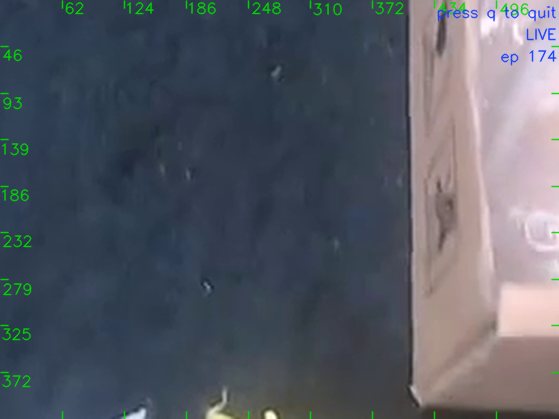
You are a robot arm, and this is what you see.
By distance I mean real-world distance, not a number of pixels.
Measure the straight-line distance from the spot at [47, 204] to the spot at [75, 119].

Just about 21 mm.

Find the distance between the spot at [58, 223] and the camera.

About 199 mm from the camera.

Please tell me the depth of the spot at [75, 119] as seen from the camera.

That's 211 mm.

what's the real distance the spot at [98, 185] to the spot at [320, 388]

They're about 64 mm apart.

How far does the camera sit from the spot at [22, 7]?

Approximately 224 mm.

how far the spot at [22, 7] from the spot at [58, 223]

~55 mm

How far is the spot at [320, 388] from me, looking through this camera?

It's about 185 mm away.

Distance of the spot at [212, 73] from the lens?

About 218 mm from the camera.

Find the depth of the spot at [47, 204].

Approximately 201 mm.

